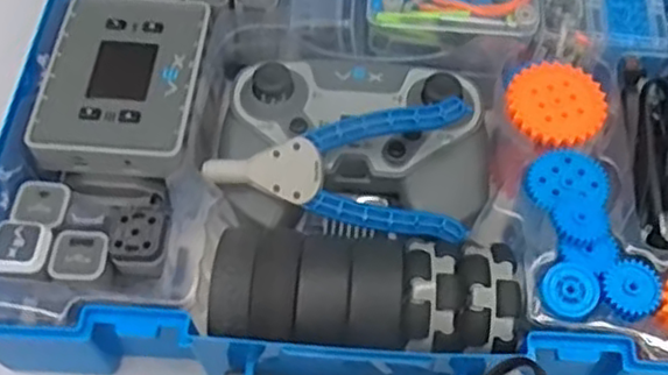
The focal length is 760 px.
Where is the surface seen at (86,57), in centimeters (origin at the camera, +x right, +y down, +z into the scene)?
(-12.9, -6.8, 40.2)

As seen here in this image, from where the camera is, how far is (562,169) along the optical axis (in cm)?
37.1

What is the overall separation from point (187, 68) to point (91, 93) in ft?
0.161

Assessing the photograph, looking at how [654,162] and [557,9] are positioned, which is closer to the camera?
[654,162]

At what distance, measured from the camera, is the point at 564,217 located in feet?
1.145

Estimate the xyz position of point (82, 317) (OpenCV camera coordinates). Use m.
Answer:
(-0.108, 0.056, 0.332)

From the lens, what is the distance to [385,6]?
418 millimetres

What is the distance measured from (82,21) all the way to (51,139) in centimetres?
7.5

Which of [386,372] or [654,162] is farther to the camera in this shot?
[654,162]

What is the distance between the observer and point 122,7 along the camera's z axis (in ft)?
1.376

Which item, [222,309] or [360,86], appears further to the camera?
[360,86]

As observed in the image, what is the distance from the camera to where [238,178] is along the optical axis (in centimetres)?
38.1

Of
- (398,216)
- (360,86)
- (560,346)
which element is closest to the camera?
(560,346)

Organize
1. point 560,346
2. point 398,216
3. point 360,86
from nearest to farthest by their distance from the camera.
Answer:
point 560,346
point 398,216
point 360,86

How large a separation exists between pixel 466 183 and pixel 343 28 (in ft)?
0.364

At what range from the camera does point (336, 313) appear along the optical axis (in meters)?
0.339

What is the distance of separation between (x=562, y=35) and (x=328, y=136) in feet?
0.525

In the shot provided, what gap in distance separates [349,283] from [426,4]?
0.563 ft

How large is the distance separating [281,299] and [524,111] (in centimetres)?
15.9

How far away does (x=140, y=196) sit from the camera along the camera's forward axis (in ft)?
1.288

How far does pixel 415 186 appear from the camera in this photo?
15.42 inches

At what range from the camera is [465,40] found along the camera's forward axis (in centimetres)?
42.5

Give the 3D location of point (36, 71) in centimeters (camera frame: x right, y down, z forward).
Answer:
(-15.3, -6.0, 40.0)
